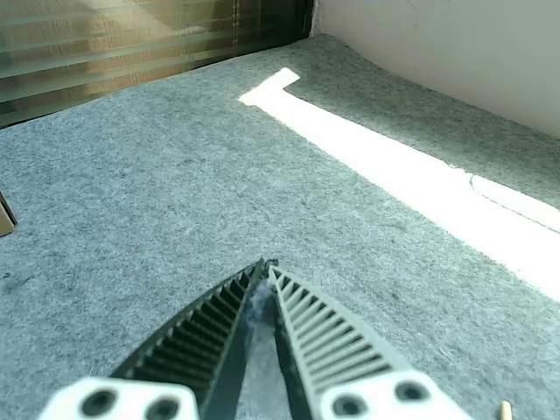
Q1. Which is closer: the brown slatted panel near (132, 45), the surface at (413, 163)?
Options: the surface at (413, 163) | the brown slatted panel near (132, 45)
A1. the surface at (413, 163)

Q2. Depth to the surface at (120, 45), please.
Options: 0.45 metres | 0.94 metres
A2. 0.45 metres

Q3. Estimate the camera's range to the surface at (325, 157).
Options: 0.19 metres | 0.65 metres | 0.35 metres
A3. 0.35 metres

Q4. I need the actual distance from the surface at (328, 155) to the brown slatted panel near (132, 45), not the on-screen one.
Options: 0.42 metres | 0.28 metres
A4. 0.28 metres

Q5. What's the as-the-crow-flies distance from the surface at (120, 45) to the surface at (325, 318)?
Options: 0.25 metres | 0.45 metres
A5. 0.45 metres

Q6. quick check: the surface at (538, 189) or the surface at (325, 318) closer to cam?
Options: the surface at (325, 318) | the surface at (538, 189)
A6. the surface at (325, 318)

